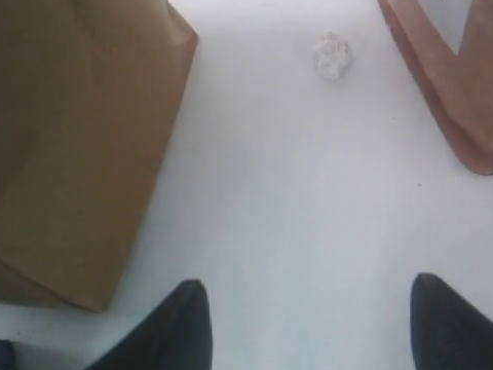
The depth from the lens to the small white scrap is 24.1 centimetres.
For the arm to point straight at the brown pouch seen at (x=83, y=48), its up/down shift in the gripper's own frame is 5.5 centimetres up.
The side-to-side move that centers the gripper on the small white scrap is 1.9 centimetres right.
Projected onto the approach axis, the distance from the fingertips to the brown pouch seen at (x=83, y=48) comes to 7.5 centimetres.
